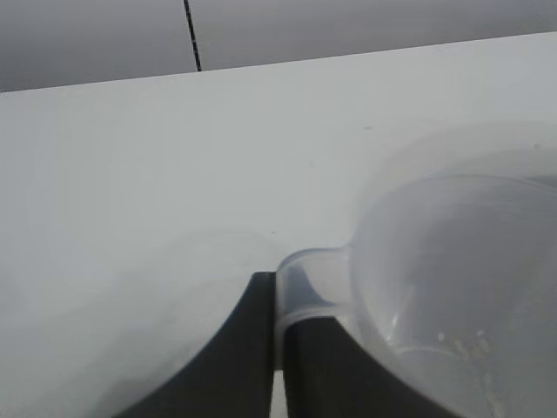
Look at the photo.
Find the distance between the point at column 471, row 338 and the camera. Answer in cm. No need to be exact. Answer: Somewhere near 20 cm.
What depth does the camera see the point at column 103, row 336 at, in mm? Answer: Around 209 mm.
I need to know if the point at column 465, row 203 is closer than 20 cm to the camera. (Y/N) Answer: N.
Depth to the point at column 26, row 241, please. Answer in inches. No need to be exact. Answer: 10 in.
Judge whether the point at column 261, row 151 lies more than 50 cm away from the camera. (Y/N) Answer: N.
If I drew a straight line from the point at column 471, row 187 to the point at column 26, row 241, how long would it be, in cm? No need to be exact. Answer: Looks like 25 cm.
